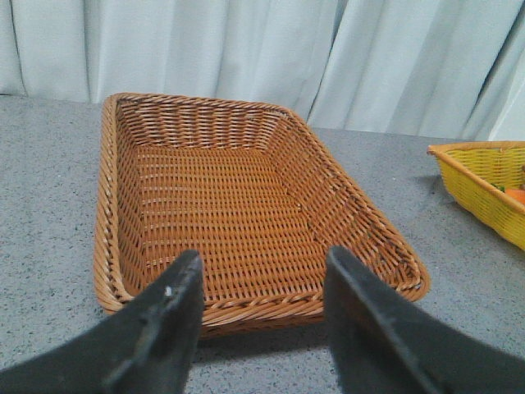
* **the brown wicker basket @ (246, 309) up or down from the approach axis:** down
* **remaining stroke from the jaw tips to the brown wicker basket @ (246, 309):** 4in
